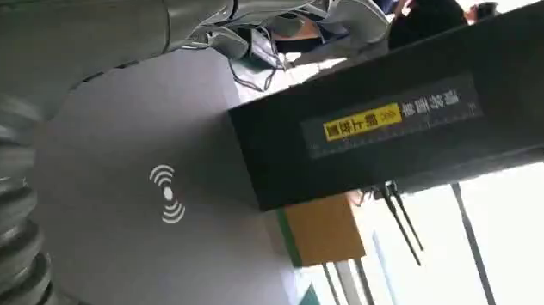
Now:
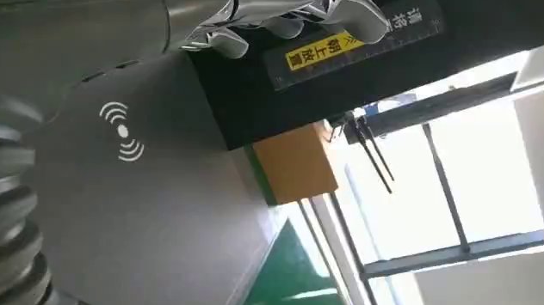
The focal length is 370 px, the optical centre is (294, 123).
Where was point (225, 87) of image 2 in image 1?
[263, 150]
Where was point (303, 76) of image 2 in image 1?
[339, 146]
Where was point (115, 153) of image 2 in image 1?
[159, 214]
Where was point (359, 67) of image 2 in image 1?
[394, 142]
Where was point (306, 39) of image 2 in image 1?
[344, 112]
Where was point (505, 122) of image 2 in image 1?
[542, 190]
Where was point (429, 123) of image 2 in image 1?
[460, 183]
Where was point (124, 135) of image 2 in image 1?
[169, 197]
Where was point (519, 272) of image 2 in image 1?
out of view
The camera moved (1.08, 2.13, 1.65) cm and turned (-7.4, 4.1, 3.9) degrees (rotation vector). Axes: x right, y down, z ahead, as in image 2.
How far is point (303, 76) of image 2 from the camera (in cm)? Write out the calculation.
Same point in image 1: (339, 146)
Lens distortion: small
Without the rotation = (339, 146) rotated by (7.4, -4.1, -3.9) degrees = (312, 96)
Parallax in y = 96 - 76 = 20 px
Pixels from centre = 96 - 123 = -27 px
Depth = (focal length × move down - pixels from centre × move ahead) / parallax = (370 × 2.13 - (-27) × 1.65) / 20 = (788.1 - (-44.55)) / 20 = 832.65 / 20 = 41.6 cm
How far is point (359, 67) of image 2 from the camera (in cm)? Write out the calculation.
Same point in image 1: (394, 142)
Lens distortion: small
Without the rotation = (394, 142) rotated by (7.4, -4.1, -3.9) degrees = (366, 88)
Parallax in y = 88 - 67 = 21 px
Pixels from centre = 88 - 123 = -35 px
Depth = (focal length × move down - pixels from centre × move ahead) / parallax = (370 × 2.13 - (-35) × 1.65) / 21 = (788.1 - (-57.75)) / 21 = 845.85 / 21 = 40.3 cm
